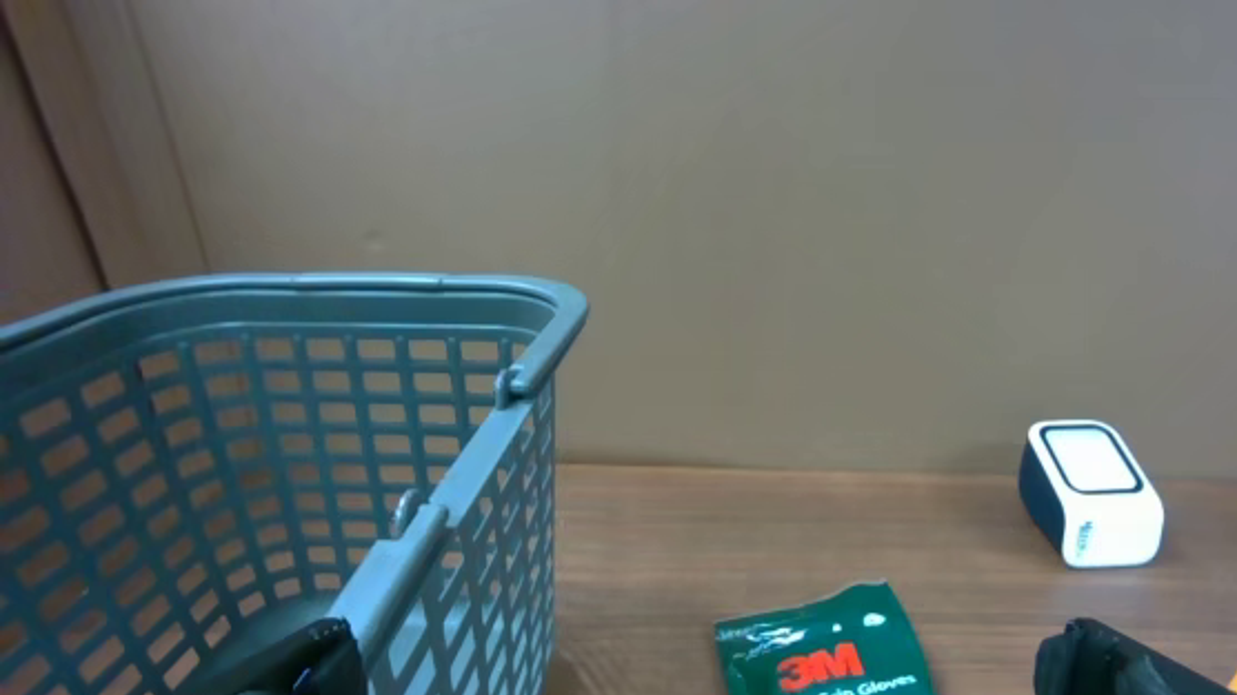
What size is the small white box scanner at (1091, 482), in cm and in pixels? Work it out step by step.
Real size ≈ 14.0 cm
Edges: (1091, 420), (1091, 567)
Size in pixels = 567 − 420 = 147 px
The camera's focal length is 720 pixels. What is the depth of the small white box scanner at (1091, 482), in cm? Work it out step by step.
Depth = focal length × real size ÷ size in pixels = 720 × 14.0 ÷ 147 = 68.6 cm
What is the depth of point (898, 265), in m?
0.687
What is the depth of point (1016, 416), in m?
0.745
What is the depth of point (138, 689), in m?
0.433
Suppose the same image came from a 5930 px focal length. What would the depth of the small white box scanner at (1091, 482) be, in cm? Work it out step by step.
Depth = focal length × real size ÷ size in pixels = 5930 × 14.0 ÷ 147 = 564.8 cm
